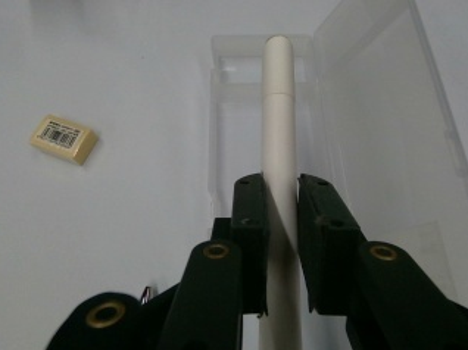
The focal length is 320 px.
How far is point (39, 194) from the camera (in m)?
0.199
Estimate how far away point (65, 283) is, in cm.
18.0
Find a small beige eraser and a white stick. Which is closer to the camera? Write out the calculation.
Small beige eraser: pixel (61, 137), depth ≈ 20.0 cm
White stick: pixel (280, 325), depth ≈ 8.4 cm
Depths: 8.4 < 20.0
Answer: white stick
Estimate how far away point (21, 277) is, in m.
0.180
